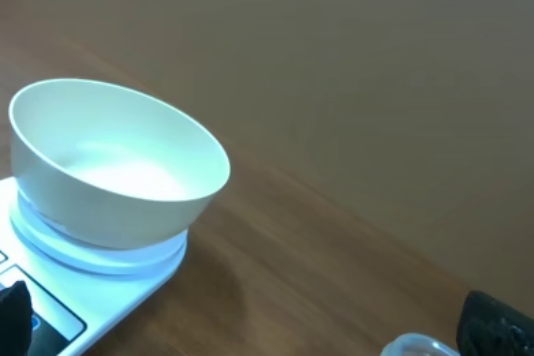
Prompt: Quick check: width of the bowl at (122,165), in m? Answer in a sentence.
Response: I'd estimate 0.131 metres.

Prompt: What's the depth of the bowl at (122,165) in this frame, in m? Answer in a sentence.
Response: The depth is 0.399 metres.

